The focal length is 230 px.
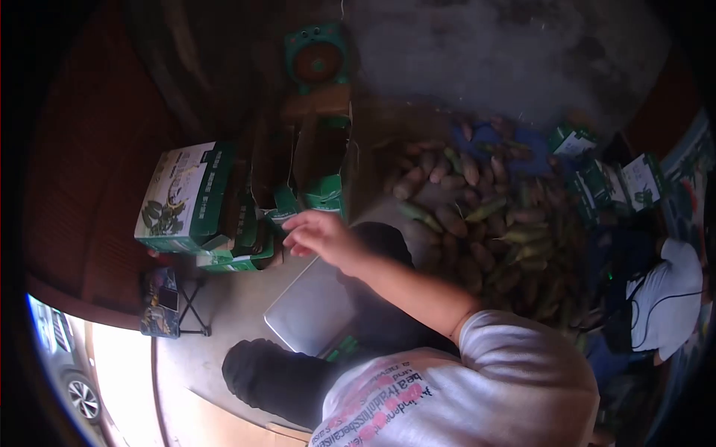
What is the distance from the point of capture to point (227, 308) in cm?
75.9

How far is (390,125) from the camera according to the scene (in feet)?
3.829

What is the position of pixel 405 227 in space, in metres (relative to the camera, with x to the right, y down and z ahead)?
(0.115, 0.019, 0.867)

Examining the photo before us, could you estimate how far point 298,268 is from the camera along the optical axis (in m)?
0.868

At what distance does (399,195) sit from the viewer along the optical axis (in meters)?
0.950

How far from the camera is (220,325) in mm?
711

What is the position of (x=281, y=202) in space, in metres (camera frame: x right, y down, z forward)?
(-0.290, -0.063, 0.671)

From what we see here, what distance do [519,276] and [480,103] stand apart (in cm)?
113.7

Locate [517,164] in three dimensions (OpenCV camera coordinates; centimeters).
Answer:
(83.0, -33.8, 111.6)

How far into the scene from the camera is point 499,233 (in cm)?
84.6

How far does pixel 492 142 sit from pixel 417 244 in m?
0.834

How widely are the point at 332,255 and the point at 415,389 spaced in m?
0.200

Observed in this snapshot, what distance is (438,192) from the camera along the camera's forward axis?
974 millimetres

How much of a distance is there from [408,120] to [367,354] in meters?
1.156

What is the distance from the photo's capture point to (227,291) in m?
0.788

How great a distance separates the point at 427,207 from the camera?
36.92 inches
